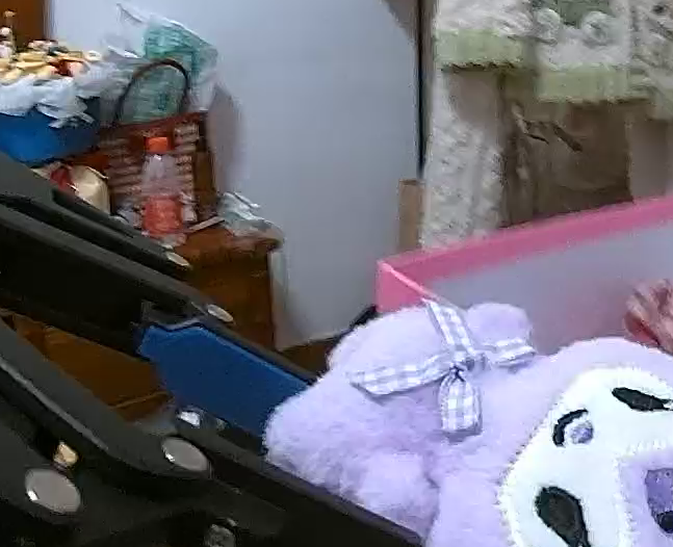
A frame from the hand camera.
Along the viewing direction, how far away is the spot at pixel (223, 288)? 1.23m
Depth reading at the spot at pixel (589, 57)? 1.04m
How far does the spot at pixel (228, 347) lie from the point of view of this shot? 0.17m
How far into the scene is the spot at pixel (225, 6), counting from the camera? 1.47m
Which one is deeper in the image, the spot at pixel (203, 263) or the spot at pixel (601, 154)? the spot at pixel (601, 154)
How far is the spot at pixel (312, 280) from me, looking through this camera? 1.73m
